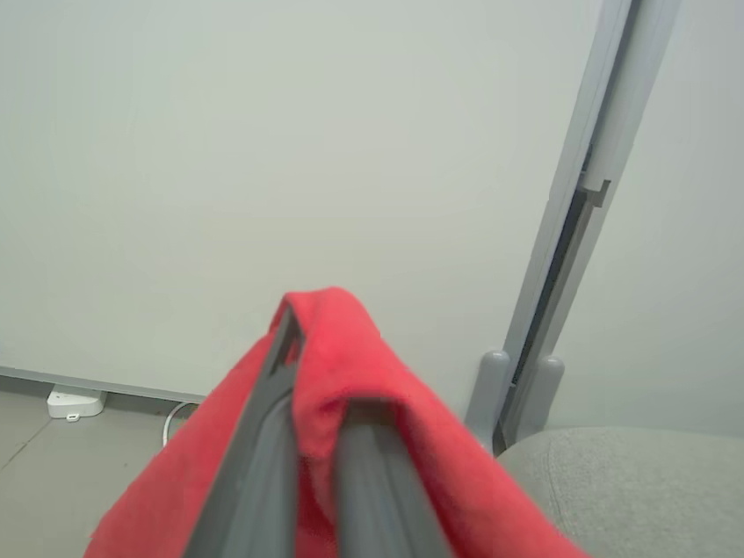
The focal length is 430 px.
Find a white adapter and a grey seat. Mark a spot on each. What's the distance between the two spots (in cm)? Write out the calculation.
White adapter: pixel (75, 402), depth ≈ 78.0 cm
Grey seat: pixel (720, 521), depth ≈ 26.2 cm
Gap across the image ≈ 71.2 cm
Depth gap = 78.0 - 26.2 = 51.8 cm
Straight-line distance = √(gap across the image² + depth gap²) = √(71.2² + 51.8²) = 88.0 cm
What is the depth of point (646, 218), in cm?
53.1
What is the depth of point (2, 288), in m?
0.700
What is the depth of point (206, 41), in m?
0.504
